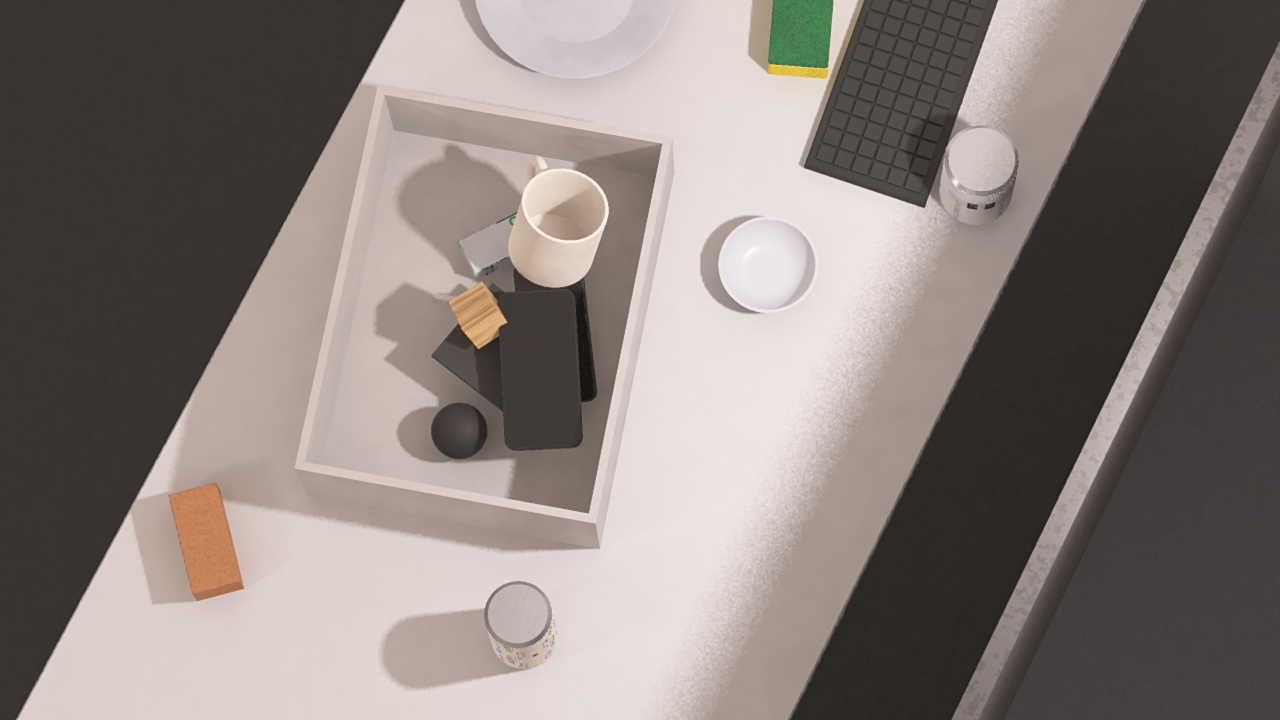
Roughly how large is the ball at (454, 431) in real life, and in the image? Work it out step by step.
Actual size ≈ 5.6 cm
Endpoints: (431, 431), (487, 431)
Size in the image = 487 − 431 = 56 px
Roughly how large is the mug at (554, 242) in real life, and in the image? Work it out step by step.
Actual size ≈ 11.7 cm
Endpoints: (545, 285), (571, 170)
Size in the image = √((571 − 545)² + (285 − 170)²) = 118 px
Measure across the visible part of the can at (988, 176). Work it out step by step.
Actual size ≈ 7.2 cm
Endpoints: (942, 169), (1014, 181)
Size in the image = √((1014 − 942)² + (181 − 169)²) = 73 px
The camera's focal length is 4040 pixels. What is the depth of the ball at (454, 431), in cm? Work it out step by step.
Distance from the camera = focal length × actual size ÷ size in the image = 4040 × 5.6 ÷ 56 = 404.0 cm
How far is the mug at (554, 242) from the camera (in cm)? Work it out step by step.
Distance from the camera = focal length × actual size ÷ size in the image = 4040 × 11.7 ÷ 118 = 400.6 cm
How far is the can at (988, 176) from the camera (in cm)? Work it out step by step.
Distance from the camera = focal length × actual size ÷ size in the image = 4040 × 7.2 ÷ 73 = 398.5 cm
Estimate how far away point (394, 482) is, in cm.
393.5
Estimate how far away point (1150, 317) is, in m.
3.511
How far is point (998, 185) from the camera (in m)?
4.006
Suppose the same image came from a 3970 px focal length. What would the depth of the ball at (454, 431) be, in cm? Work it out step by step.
Distance from the camera = focal length × actual size ÷ size in the image = 3970 × 5.6 ÷ 56 = 397.0 cm
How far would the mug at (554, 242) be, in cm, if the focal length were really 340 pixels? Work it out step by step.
Distance from the camera = focal length × actual size ÷ size in the image = 340 × 11.7 ÷ 118 = 33.7 cm
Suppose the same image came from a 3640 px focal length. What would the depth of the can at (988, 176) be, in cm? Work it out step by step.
Distance from the camera = focal length × actual size ÷ size in the image = 3640 × 7.2 ÷ 73 = 359.0 cm
